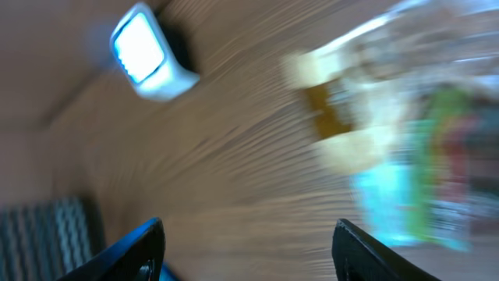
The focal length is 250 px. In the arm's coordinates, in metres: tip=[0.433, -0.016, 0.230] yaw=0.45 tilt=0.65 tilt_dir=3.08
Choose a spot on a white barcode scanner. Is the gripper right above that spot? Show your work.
White barcode scanner: pixel (148, 57)
Going straight down, the gripper lands at: (363, 148)
Error right in the image ≈ -0.302 m
Error up in the image ≈ 0.124 m
Image right, in the arm's axes = (cos(yaw), sin(yaw)) = (cos(0.45), sin(0.45)) = (0.900, 0.435)
Image up, in the arm's axes = (-sin(yaw), cos(yaw)) = (-0.435, 0.900)
Move = error right · image right + error up · image up = -0.302 · (0.900, 0.435) + 0.124 · (-0.435, 0.900) = (-0.326, -0.020) m
New position = tip + move = (0.433, -0.016) + (-0.326, -0.020) = (0.107, -0.036) m
Distance to move = √((-0.326)² + (-0.020)²) = 0.327 m
Lined up (within 0.02 m)? 0.327 ≥ 0.02, so no
